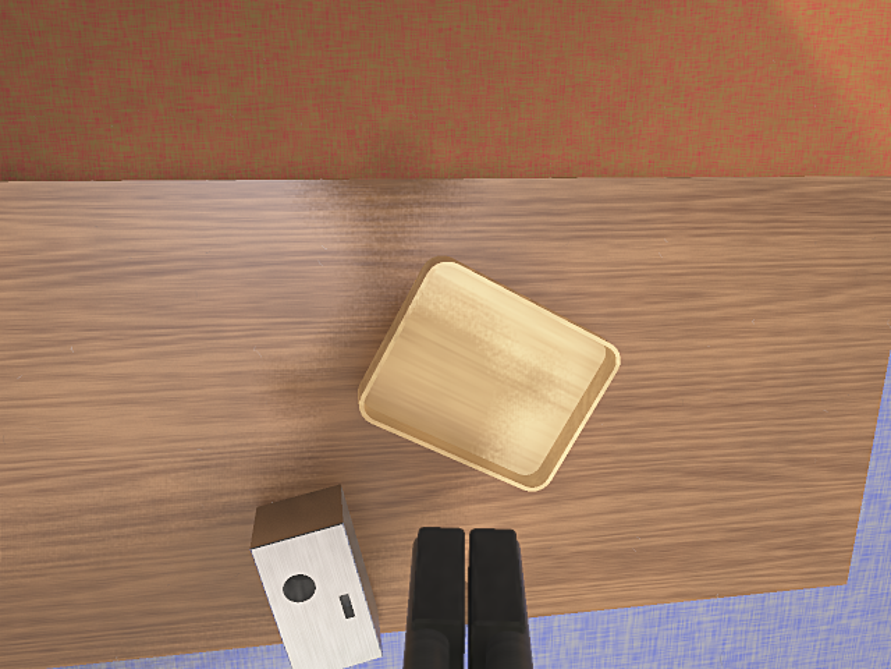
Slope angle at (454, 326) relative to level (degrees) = 0
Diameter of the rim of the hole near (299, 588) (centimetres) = 1.4
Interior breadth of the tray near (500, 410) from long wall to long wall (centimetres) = 7.4
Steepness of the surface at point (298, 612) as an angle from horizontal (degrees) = 0
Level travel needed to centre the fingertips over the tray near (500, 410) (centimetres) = 5.6
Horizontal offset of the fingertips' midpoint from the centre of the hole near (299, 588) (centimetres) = 11.8
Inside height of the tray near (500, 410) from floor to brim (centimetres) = 1.3
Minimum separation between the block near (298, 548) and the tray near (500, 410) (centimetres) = 3.8
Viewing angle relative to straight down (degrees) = 19
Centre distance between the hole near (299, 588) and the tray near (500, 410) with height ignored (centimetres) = 11.8
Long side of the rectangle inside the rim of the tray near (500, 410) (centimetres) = 9.4
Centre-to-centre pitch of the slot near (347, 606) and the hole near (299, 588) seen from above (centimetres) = 2.3
